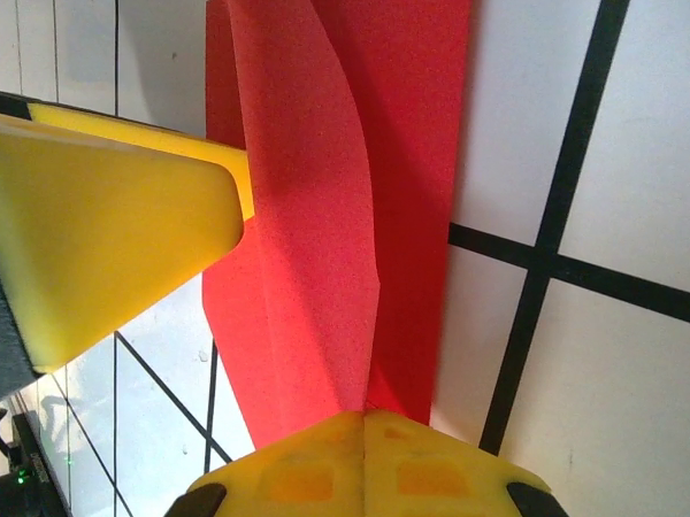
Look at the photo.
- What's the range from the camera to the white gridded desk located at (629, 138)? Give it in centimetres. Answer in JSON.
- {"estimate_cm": 6}
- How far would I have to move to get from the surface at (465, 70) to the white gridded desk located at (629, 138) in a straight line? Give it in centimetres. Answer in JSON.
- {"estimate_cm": 3}
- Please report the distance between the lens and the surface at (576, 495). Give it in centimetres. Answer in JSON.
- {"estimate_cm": 7}
